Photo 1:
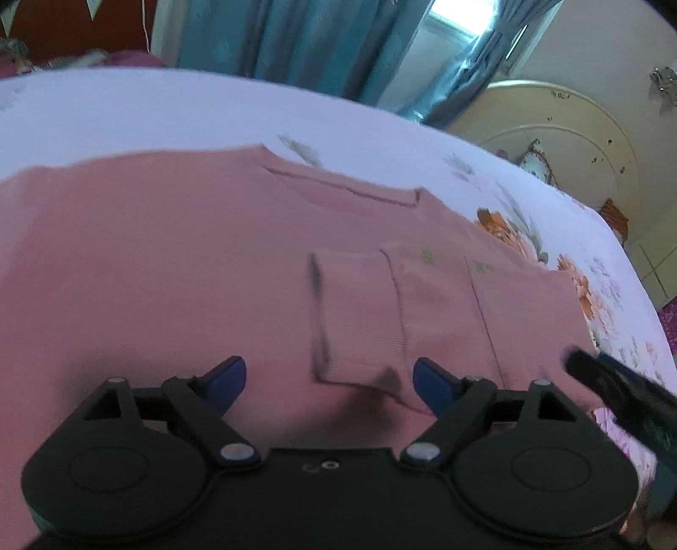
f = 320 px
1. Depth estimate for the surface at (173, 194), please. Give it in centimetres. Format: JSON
{"answer_cm": 20.7}
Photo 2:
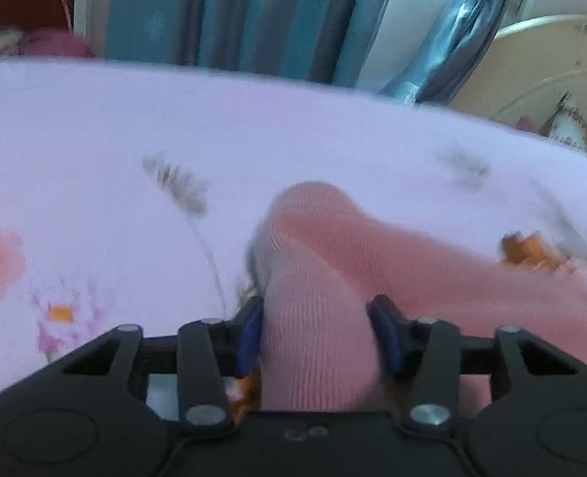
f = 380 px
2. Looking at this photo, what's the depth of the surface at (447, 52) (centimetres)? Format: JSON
{"answer_cm": 99.2}
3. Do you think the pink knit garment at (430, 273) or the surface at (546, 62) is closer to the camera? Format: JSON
{"answer": "pink knit garment at (430, 273)"}
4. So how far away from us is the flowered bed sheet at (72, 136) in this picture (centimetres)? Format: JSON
{"answer_cm": 23.2}
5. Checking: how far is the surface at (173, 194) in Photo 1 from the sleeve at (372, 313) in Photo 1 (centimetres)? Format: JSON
{"answer_cm": 16.9}
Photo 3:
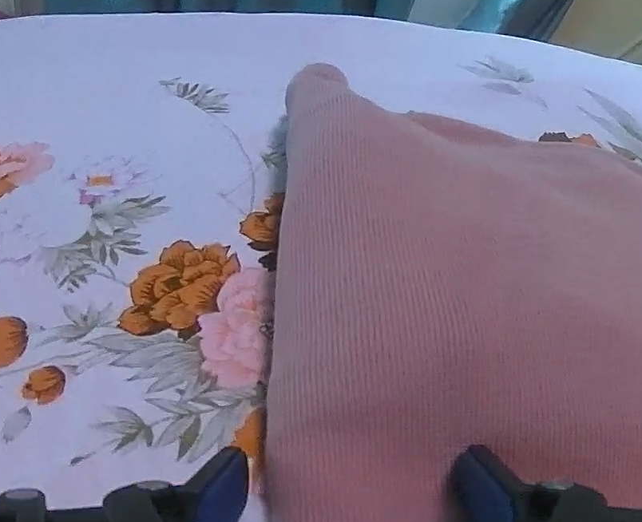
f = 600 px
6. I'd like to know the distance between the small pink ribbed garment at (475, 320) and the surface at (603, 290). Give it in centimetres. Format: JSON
{"answer_cm": 6.0}
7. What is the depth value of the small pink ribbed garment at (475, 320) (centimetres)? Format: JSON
{"answer_cm": 16.8}
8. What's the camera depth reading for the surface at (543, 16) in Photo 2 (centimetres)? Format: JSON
{"answer_cm": 96.7}
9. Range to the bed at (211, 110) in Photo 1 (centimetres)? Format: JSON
{"answer_cm": 29.2}
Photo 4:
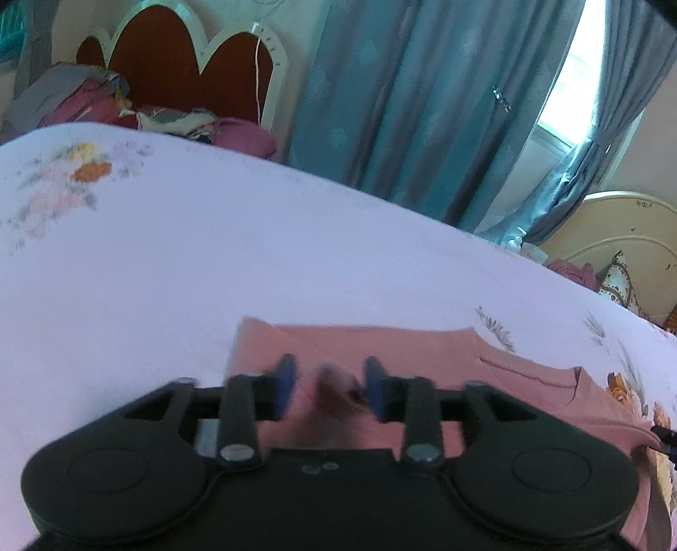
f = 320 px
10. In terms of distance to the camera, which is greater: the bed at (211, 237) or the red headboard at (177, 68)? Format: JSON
{"answer": "red headboard"}
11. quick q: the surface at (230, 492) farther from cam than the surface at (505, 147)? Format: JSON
{"answer": false}
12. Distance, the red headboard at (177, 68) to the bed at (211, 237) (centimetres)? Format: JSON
{"answer_cm": 134.6}
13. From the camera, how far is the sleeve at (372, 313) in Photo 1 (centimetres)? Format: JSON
{"answer_cm": 20.7}
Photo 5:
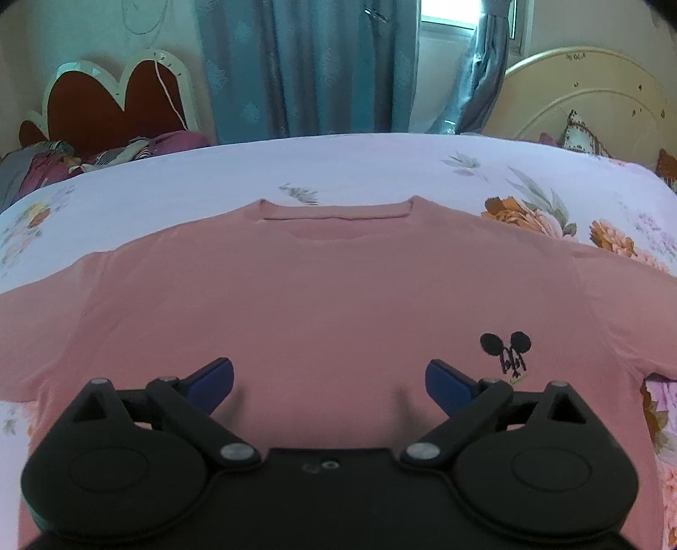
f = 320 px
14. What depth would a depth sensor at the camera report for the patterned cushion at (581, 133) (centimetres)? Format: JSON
{"answer_cm": 95.7}
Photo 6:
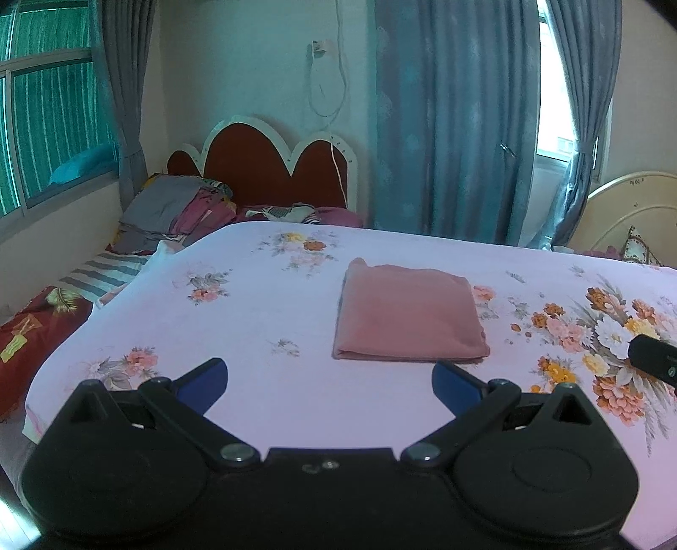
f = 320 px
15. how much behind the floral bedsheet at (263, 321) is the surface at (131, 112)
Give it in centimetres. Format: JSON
{"answer_cm": 103.0}
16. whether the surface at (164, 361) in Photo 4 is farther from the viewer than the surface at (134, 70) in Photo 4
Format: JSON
{"answer": false}
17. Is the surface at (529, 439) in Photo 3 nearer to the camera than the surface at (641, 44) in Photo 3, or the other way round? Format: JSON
{"answer": "surface at (529, 439) in Photo 3"}
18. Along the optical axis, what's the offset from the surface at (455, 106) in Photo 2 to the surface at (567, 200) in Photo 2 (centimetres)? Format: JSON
{"answer_cm": -86.0}
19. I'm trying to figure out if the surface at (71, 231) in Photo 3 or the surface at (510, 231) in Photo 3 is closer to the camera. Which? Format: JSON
{"answer": "surface at (510, 231) in Photo 3"}
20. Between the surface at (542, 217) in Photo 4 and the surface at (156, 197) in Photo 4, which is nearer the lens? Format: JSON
{"answer": "surface at (156, 197) in Photo 4"}
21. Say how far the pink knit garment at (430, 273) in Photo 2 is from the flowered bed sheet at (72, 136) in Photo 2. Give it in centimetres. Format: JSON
{"answer_cm": 24.6}
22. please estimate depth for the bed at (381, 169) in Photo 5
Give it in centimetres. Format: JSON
{"answer_cm": 38.1}
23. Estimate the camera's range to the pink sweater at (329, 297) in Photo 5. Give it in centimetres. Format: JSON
{"answer_cm": 24.9}
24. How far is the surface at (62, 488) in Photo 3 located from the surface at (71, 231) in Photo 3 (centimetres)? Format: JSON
{"answer_cm": 12.5}
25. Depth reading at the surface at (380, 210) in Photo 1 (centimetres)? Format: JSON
{"answer_cm": 27.3}
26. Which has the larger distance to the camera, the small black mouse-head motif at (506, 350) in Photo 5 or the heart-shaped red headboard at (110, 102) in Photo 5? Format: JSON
{"answer": "heart-shaped red headboard"}
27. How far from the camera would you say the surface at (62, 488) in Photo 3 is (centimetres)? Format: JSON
{"answer_cm": 15.3}
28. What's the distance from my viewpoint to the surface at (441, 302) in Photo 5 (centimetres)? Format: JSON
{"answer_cm": 24.1}
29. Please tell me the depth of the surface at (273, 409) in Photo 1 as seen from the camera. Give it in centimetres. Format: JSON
{"answer_cm": 15.0}
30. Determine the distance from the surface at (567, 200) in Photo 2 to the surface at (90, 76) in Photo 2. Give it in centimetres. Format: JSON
{"answer_cm": 47.9}
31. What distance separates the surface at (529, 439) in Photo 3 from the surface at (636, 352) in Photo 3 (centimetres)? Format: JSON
{"answer_cm": 5.5}
